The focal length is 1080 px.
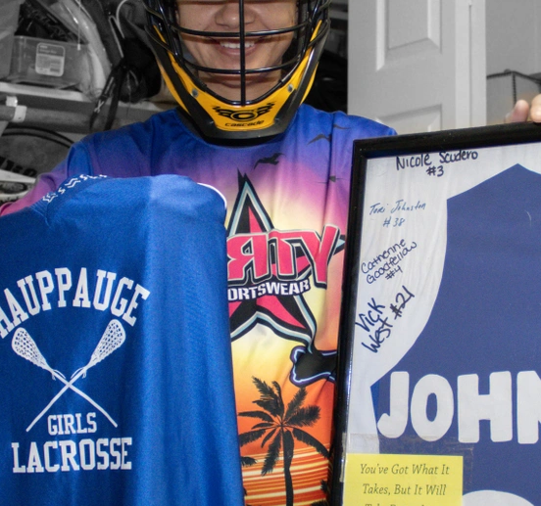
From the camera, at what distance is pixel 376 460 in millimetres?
1172

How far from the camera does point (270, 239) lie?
138 centimetres

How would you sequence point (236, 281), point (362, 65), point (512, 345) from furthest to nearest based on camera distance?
point (362, 65) → point (236, 281) → point (512, 345)

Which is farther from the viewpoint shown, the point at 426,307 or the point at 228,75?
the point at 228,75

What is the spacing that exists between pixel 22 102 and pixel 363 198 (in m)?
2.31

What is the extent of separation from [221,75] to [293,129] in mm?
130

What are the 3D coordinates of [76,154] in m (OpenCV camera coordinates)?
(-0.26, -0.13, 1.48)

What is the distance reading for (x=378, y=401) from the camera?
120 centimetres

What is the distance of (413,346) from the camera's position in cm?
119

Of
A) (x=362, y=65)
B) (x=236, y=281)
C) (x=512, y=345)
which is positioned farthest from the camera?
(x=362, y=65)

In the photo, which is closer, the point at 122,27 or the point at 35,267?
the point at 35,267

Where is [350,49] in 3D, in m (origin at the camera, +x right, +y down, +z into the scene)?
(0.24, -0.62, 3.29)

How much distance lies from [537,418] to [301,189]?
19.1 inches

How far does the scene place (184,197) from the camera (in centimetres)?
115

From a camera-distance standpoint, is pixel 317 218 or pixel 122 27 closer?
pixel 317 218

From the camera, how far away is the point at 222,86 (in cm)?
146

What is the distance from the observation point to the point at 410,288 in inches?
47.7

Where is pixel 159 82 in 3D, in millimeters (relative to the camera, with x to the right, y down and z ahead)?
(-334, -517, 3339)

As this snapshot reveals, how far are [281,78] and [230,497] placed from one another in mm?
601

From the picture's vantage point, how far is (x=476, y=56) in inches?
114

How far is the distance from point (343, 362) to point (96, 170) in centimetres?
46

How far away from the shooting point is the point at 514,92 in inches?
147

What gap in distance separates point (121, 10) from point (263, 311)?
2244 mm
